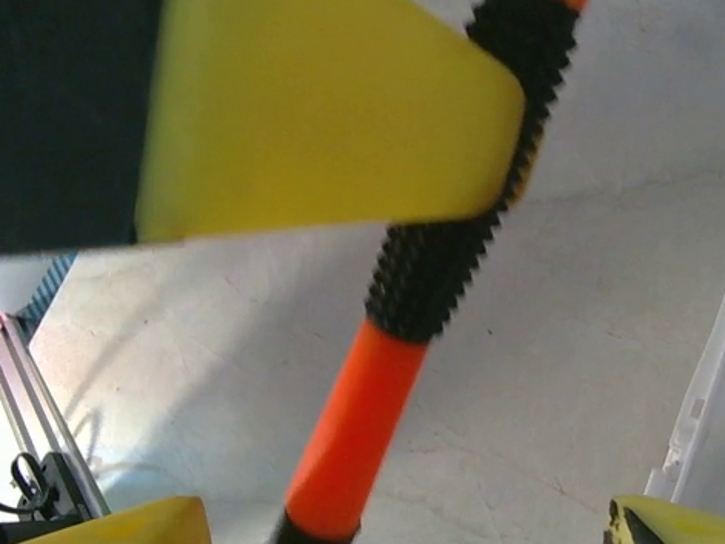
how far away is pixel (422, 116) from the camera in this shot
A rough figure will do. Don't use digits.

six centimetres

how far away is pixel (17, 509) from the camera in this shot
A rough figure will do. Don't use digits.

fifty-six centimetres

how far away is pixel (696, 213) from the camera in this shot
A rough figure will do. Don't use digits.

twenty-eight centimetres

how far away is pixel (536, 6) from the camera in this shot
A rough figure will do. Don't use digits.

seven centimetres

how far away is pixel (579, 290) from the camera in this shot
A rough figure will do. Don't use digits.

thirty-one centimetres

